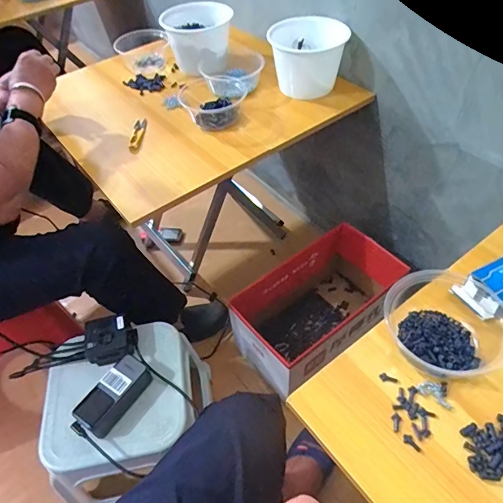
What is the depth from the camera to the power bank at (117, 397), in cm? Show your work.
Opposite edges: (142, 363), (85, 428)
True size parallel to the image plane ≈ 15.2 cm
Size in the image = √((142 - 85)² + (428 - 363)²) = 86 px
Focal length ≈ 420 px
Distance = focal length × true size / size in the image = 420 × 15.2 / 86 = 74.2 cm
